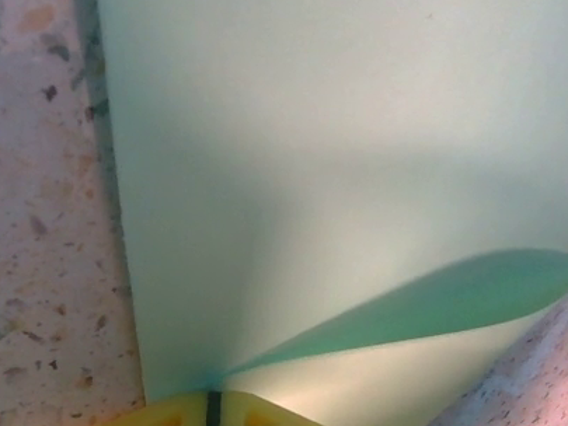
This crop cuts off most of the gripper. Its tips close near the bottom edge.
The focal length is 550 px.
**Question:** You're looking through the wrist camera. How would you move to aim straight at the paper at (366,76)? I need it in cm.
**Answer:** 2.1 to the right and 5.6 up

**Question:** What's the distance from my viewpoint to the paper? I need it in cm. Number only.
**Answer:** 7.7

